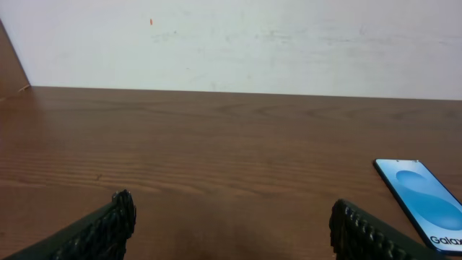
how far is the phone located at (432, 206) away from the gripper tips
[inches] Number only. Answer: 13.0
